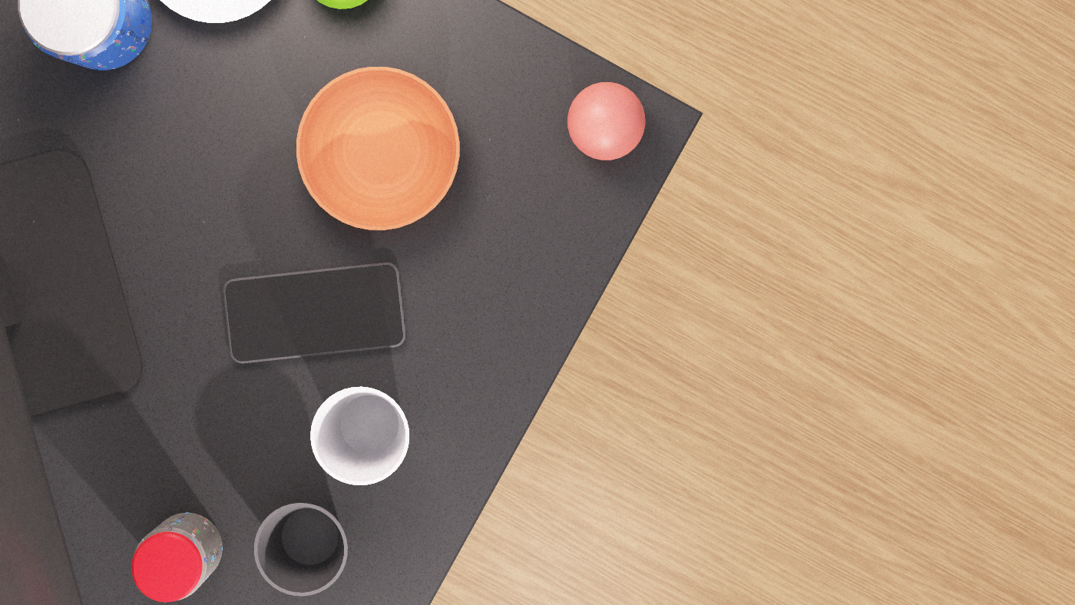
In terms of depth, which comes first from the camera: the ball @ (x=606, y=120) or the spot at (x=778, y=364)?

The ball @ (x=606, y=120).

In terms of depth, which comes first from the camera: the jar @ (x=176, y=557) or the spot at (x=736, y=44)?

The jar @ (x=176, y=557).

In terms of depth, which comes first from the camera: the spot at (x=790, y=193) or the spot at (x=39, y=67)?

The spot at (x=39, y=67).

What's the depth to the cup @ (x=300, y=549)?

1.90 m.

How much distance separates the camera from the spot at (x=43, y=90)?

1.89 m.

